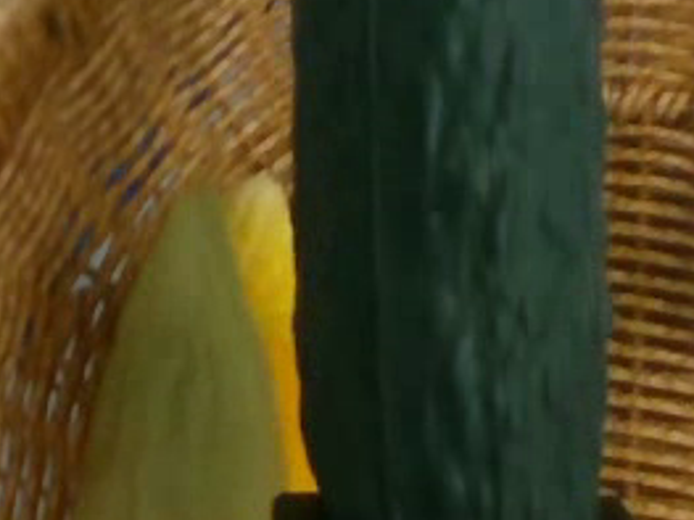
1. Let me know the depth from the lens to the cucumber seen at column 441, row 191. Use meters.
Around 0.141 meters.
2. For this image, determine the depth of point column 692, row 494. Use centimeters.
Maybe 30.6 centimeters.
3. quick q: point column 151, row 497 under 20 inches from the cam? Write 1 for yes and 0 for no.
1
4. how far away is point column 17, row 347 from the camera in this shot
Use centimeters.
It's 27.9 centimeters away.
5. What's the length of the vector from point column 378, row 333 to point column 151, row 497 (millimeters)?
Close to 117 millimeters.
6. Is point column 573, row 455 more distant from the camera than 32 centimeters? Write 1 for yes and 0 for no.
0
